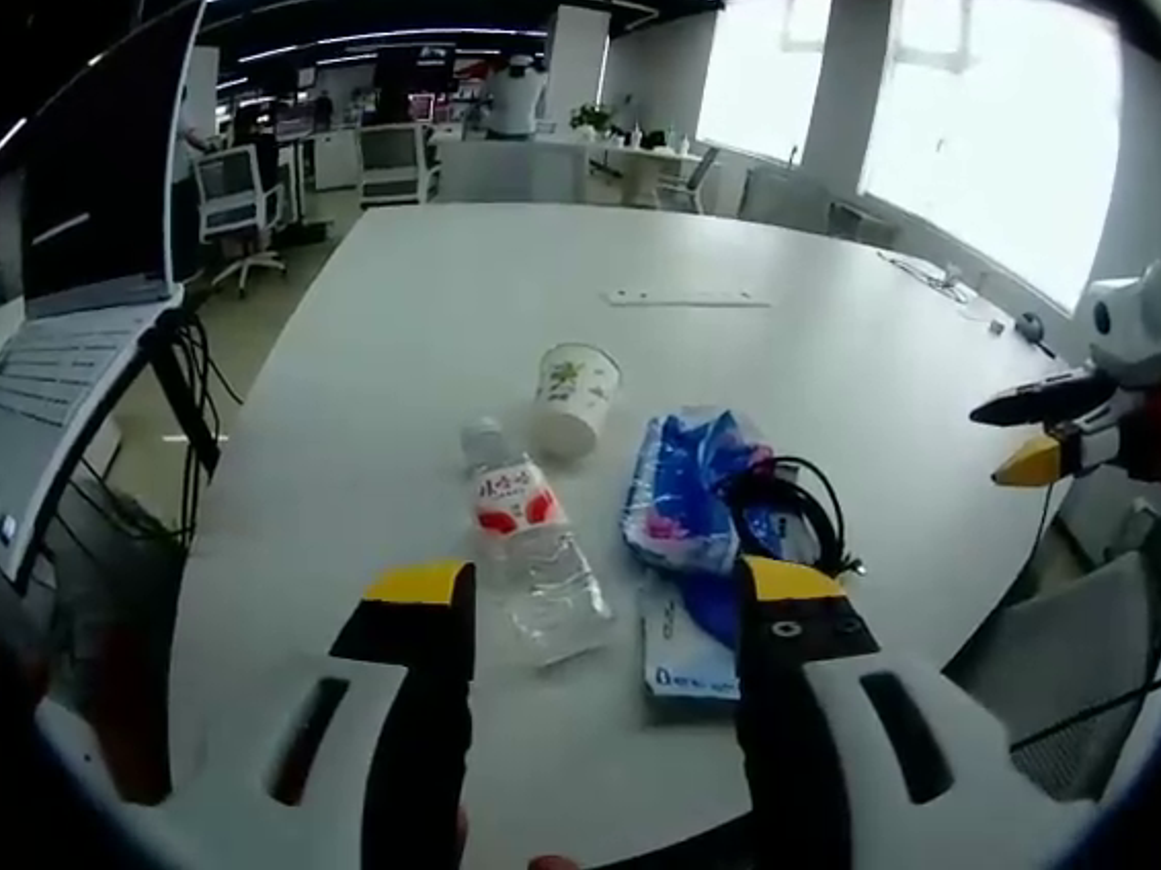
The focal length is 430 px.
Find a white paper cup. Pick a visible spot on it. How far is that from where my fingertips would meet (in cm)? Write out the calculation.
Where the fingertips would meet: pixel (597, 543), depth ≈ 12.4 cm
White paper cup: pixel (577, 374), depth ≈ 34.5 cm
Forward = object depth - fingertip depth = 34.5 - 12.4 = 22.1 cm
Right of the fingertips ≈ -2.0 cm
Down from the fingertips ≈ -5.2 cm
Distance = √(forward² + right² + down²) = √(22.1² + (-2.0)² + (-5.2)²) = 22.8 cm
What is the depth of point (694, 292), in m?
0.689
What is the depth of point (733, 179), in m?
3.562
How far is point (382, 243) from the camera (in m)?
0.719
